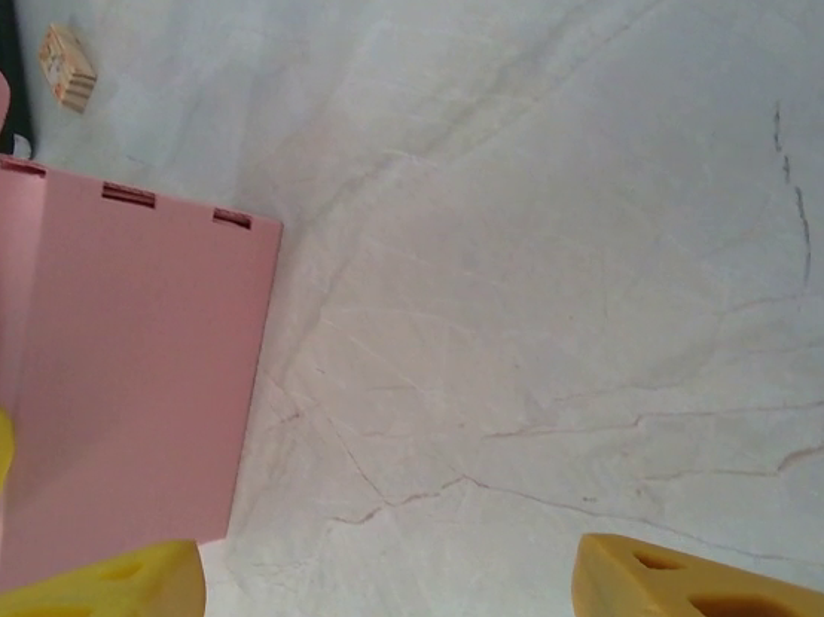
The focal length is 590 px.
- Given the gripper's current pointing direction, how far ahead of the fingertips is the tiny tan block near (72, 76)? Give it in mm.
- 334 millimetres
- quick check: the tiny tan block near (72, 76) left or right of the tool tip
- Left
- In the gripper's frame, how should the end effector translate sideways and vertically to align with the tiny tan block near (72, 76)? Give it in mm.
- 195 millimetres left, 66 millimetres up
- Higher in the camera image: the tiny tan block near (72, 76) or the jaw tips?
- The tiny tan block near (72, 76)
